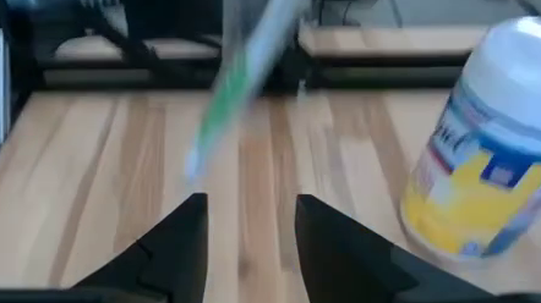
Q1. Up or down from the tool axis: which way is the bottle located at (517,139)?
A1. down

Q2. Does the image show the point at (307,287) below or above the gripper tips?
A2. below

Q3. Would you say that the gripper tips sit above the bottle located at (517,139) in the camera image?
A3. no

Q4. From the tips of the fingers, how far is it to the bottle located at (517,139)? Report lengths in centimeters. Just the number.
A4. 27.0

